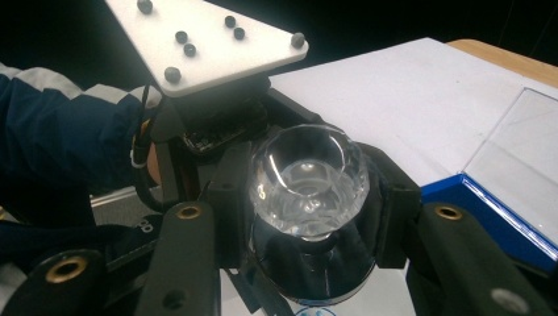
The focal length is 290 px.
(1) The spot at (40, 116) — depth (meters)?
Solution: Roughly 0.249m
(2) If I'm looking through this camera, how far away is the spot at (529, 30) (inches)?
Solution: Roughly 45.9in
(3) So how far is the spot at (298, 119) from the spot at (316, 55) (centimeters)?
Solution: Roughly 107.0cm
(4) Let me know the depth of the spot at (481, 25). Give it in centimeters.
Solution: Roughly 118.6cm
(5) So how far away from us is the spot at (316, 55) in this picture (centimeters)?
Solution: Roughly 115.2cm
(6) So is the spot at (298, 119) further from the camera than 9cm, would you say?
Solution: Yes
